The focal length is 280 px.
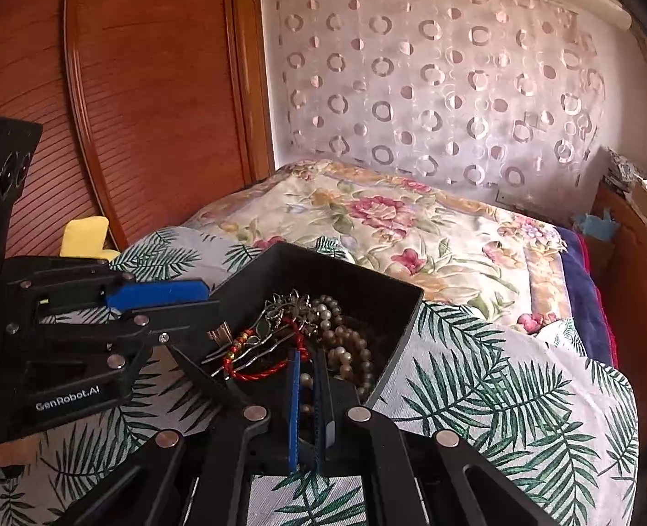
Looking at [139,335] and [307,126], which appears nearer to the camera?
[139,335]

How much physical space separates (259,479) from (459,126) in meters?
1.952

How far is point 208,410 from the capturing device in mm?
171

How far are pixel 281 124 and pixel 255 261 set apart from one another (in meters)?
2.174

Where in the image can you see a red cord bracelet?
(257,369)

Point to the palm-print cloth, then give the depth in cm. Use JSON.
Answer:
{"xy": [492, 392], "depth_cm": 17.2}

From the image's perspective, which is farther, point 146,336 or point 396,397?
point 396,397

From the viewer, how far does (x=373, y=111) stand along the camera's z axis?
5.656 ft

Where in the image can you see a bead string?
(345, 342)

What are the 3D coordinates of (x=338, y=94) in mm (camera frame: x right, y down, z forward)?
(119, -1195, 1752)

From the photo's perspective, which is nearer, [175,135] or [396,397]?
[396,397]

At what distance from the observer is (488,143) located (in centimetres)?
147.8

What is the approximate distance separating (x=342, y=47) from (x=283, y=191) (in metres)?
1.312

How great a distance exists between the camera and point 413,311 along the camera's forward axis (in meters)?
0.168

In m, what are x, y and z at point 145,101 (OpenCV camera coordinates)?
(-0.576, -0.561, 0.693)

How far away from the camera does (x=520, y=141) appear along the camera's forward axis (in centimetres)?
135.3

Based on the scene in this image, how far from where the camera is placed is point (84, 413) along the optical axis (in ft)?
0.173

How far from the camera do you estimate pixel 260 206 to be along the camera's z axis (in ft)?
3.192

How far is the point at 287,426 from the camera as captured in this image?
2.83 inches

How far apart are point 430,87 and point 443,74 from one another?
0.137m
